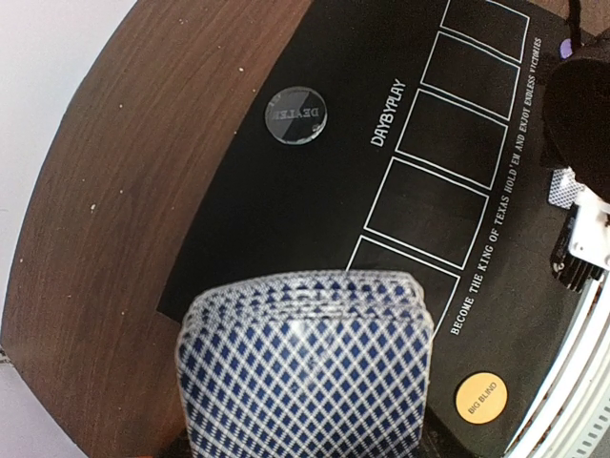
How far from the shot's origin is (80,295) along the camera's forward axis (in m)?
0.34

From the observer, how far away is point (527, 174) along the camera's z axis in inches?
9.92

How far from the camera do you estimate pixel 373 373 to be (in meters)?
0.06

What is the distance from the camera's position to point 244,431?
6.0 cm

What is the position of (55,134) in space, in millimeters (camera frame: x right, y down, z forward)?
(-412, -166, 378)

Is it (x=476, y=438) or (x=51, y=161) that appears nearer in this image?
(x=476, y=438)

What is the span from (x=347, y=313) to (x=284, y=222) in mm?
230

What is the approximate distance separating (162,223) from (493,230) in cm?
33.0

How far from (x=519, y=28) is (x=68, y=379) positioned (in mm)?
739

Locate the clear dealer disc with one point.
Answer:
[294,114]

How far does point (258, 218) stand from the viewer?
295 millimetres

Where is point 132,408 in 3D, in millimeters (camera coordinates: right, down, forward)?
(-223, 209, 313)

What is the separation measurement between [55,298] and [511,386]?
56.3 cm

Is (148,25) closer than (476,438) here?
No

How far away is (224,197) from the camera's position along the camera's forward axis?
0.993 feet

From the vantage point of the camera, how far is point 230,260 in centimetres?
29.4

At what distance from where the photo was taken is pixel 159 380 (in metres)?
0.31

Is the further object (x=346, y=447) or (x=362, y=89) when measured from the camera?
(x=362, y=89)
